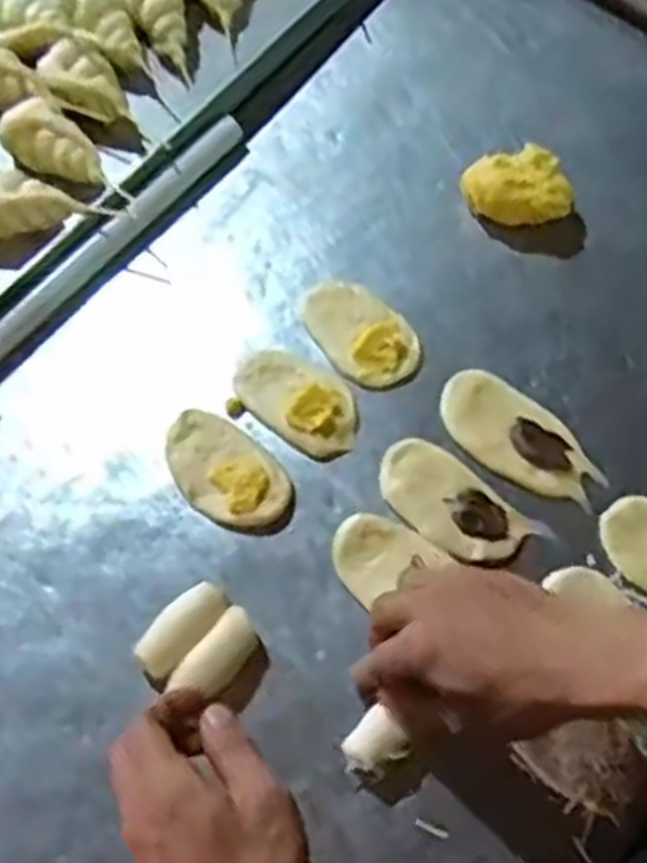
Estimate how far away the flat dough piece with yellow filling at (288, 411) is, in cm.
62.0
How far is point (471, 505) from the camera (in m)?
0.582
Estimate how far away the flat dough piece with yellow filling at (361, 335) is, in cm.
64.1
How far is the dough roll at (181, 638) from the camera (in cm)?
55.6
